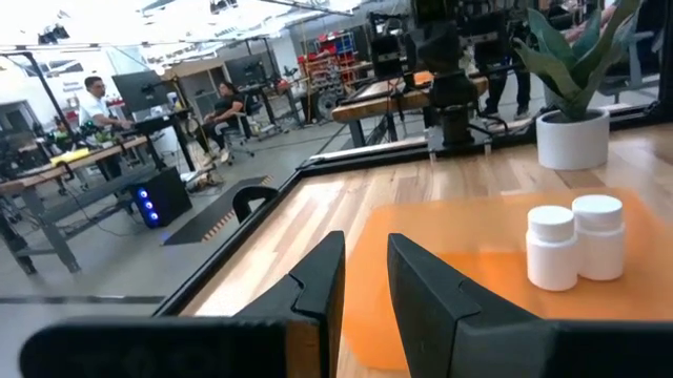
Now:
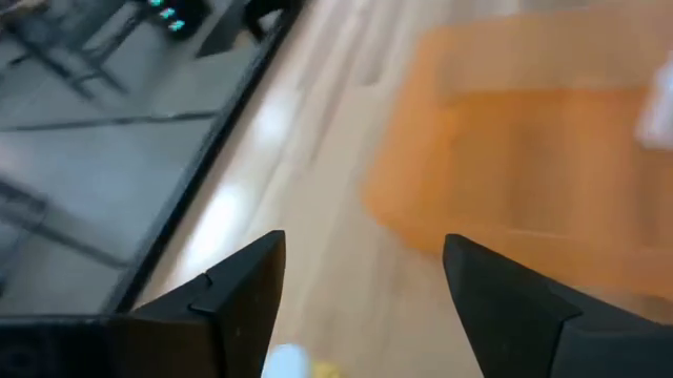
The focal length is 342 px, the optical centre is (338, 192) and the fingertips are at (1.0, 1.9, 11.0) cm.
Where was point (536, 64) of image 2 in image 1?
[454, 234]
